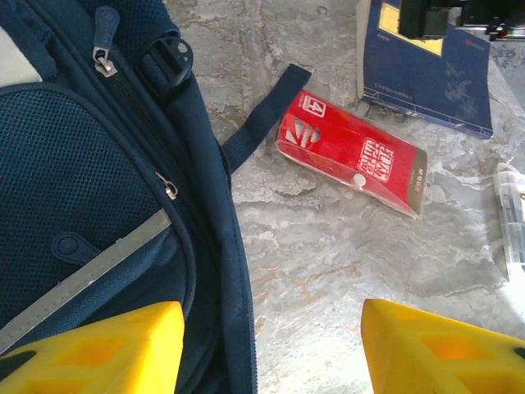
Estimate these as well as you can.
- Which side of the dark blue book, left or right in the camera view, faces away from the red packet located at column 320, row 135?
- right
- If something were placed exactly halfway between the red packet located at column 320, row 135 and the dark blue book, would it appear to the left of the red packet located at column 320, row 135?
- no
